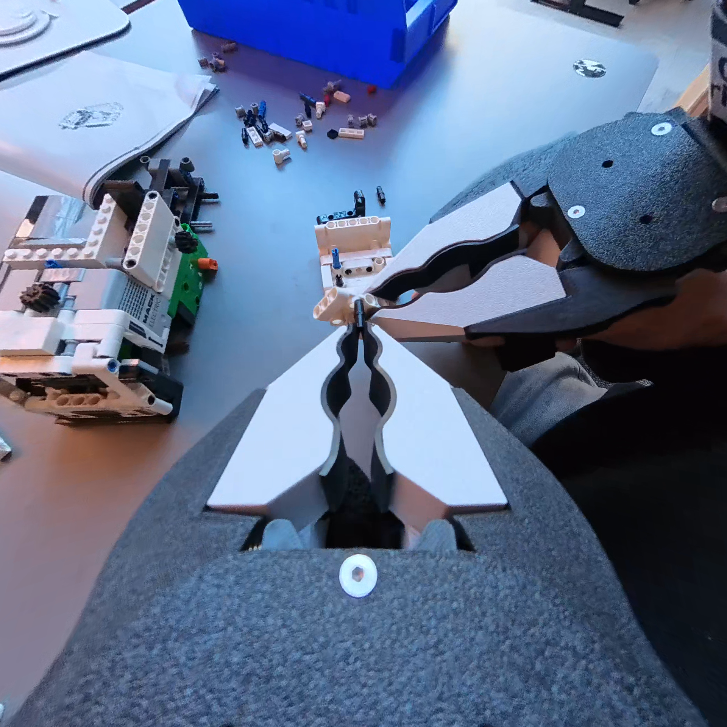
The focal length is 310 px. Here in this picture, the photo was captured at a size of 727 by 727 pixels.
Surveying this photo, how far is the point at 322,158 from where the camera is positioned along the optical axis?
11.14 inches

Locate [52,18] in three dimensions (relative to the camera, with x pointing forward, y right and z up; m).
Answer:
(0.362, -0.370, 0.409)

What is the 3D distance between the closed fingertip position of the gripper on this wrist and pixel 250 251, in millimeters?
146

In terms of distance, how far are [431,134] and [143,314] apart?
300mm

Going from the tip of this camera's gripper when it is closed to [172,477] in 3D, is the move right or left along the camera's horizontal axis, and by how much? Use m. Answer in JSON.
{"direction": "left", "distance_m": 0.045}

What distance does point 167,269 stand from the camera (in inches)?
7.29

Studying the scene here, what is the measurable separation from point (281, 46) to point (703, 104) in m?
1.328

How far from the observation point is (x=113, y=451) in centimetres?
18.4

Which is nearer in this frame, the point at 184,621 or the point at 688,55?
the point at 184,621

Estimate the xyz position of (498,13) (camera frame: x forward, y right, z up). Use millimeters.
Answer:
(385, 170, 442)

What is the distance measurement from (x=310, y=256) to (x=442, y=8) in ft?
1.038

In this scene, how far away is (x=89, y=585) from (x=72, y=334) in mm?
130

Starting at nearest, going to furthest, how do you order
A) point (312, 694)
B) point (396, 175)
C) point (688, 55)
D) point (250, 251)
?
point (312, 694)
point (250, 251)
point (396, 175)
point (688, 55)

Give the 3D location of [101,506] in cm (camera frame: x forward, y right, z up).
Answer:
(17.3, -14.9, -8.1)

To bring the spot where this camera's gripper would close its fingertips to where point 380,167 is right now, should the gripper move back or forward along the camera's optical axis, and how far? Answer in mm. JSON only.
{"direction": "forward", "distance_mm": 127}

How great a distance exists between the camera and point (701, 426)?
0.149 m

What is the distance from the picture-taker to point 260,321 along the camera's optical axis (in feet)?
0.718

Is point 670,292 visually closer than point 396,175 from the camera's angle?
Yes

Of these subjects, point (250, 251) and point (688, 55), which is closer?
point (250, 251)

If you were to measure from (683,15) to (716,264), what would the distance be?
3263 millimetres

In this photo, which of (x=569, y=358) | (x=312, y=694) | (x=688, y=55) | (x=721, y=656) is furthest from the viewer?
(x=688, y=55)

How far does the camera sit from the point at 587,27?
1763 mm

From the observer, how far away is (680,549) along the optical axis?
12.8cm

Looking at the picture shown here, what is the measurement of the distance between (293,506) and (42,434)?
22.0cm

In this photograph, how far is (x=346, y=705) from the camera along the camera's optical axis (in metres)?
0.038

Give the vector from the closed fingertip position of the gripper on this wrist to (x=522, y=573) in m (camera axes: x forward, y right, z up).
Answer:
(-0.099, 0.028, -0.051)

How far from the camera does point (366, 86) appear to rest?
1.070 feet
